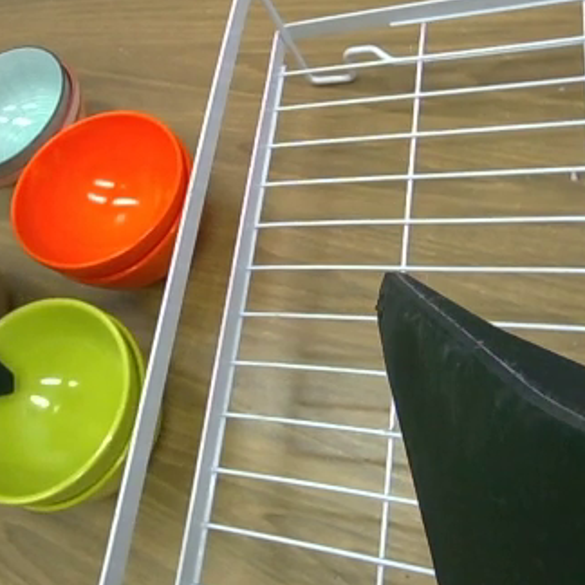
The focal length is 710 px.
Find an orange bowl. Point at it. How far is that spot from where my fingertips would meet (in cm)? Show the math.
Where the fingertips would meet: at (172, 294), depth: about 14.9 cm
Orange bowl: at (98, 195), depth: about 46.5 cm
Forward = object depth - fingertip depth = 46.5 - 14.9 = 31.6 cm
Right of the fingertips: about -6.2 cm
Down from the fingertips: about -2.3 cm
Straight-line distance = sqrt(forward^2 + right^2 + down^2) = sqrt(31.6^2 + (-6.2)^2 + (-2.3)^2) = 32.3 cm
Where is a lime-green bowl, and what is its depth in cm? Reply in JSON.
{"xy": [35, 445], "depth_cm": 41.3}
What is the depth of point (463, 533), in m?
0.103
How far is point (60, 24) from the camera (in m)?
0.671
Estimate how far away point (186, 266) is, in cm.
33.9
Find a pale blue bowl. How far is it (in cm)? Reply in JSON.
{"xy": [13, 96], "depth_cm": 56.0}
